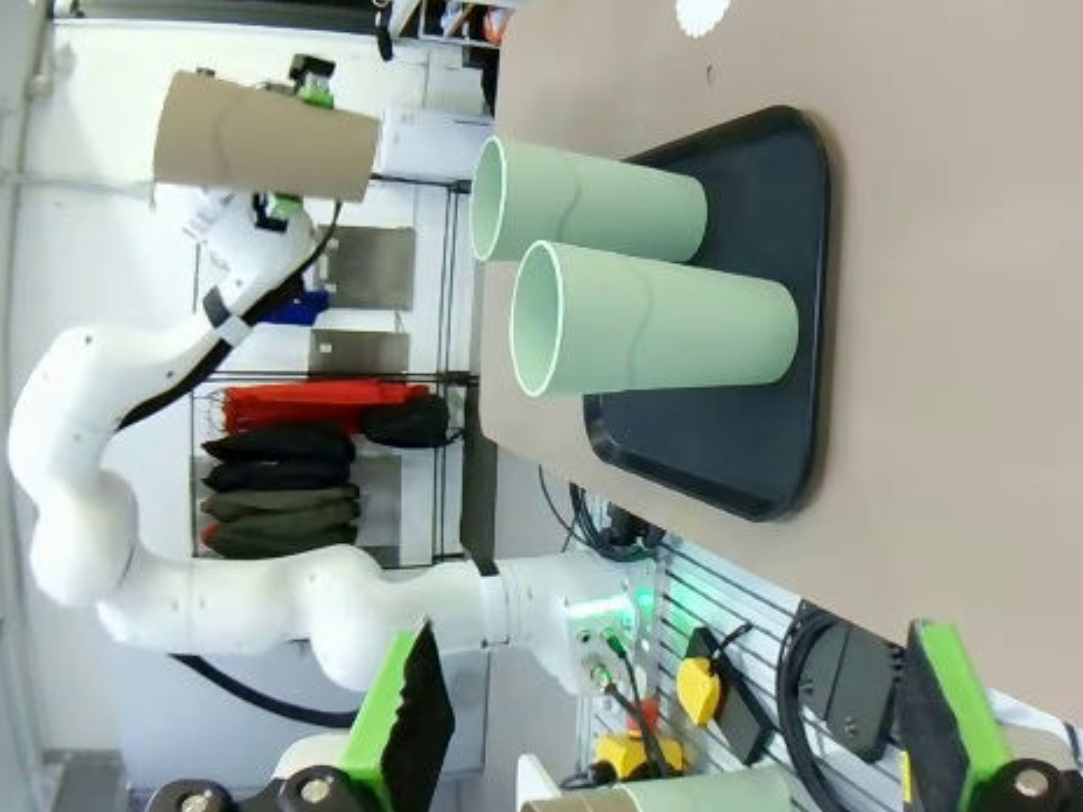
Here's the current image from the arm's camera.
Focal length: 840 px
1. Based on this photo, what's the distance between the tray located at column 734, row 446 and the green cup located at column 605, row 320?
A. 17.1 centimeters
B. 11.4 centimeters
A
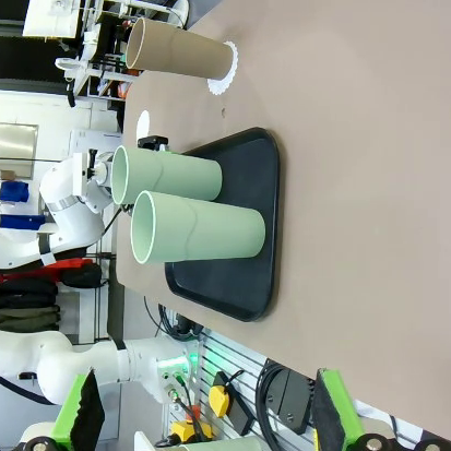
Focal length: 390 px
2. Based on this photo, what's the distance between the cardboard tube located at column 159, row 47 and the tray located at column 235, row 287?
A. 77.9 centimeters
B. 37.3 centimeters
B
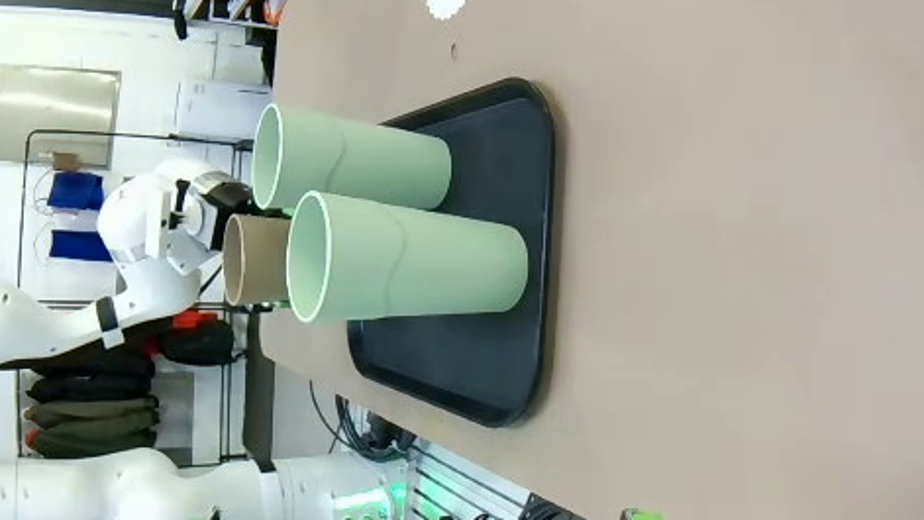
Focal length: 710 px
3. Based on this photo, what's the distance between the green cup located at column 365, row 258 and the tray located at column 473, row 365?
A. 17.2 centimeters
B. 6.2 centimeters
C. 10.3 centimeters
A
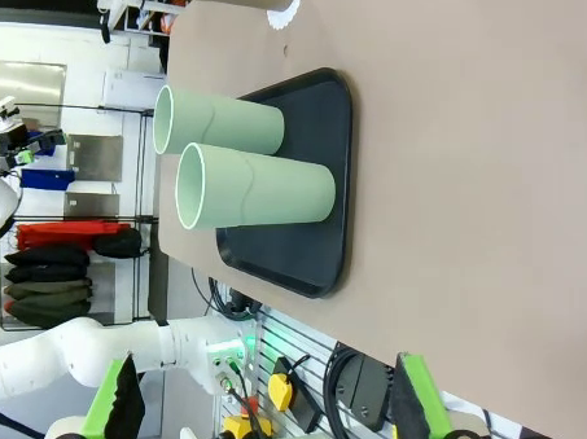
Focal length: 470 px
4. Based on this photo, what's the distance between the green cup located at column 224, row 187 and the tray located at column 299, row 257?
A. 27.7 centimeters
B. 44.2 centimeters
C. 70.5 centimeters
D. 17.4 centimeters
D
